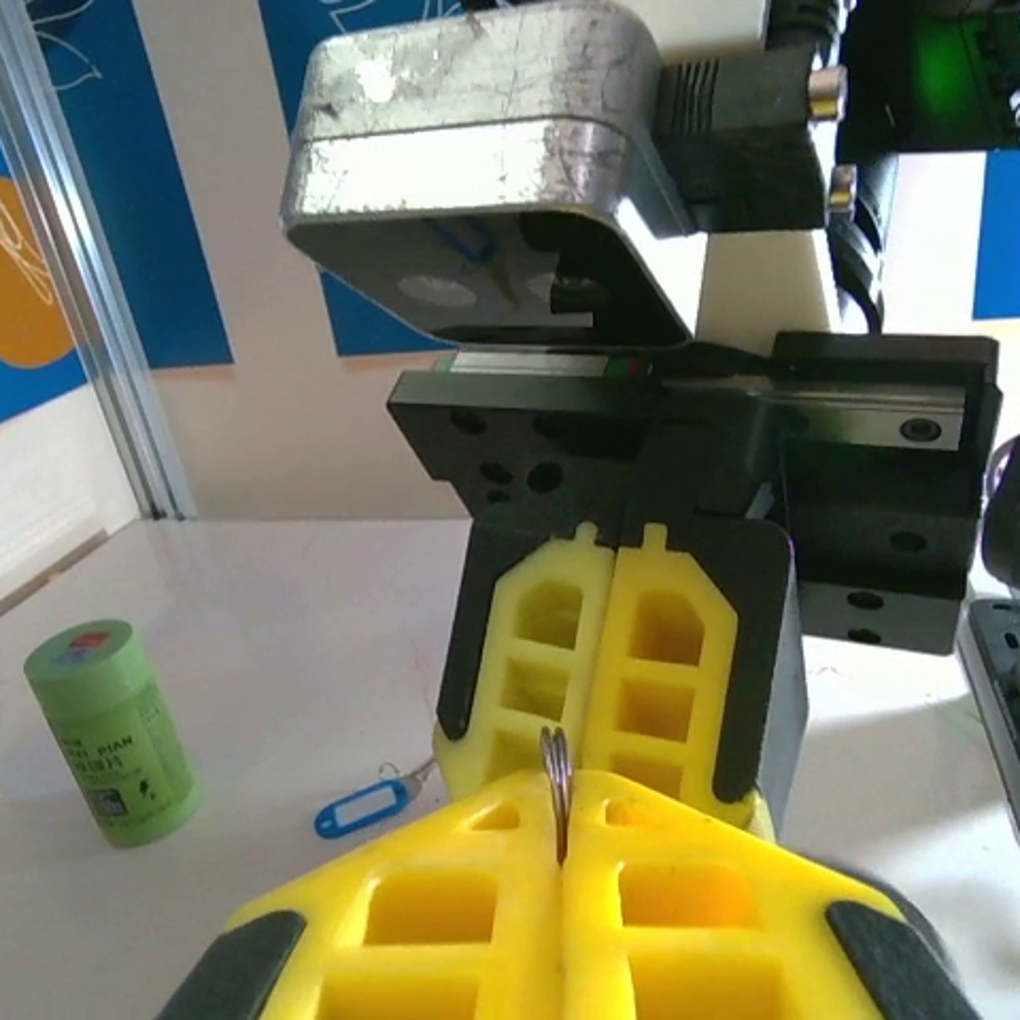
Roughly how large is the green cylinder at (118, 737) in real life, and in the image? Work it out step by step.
Physical size ≈ 11.3 cm
Opposite edges: (70, 630), (162, 834)
Size in pixels = √((162 − 70)² + (834 − 630)²) = 224 px
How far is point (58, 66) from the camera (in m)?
0.715
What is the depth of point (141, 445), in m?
0.839
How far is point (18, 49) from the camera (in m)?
0.701
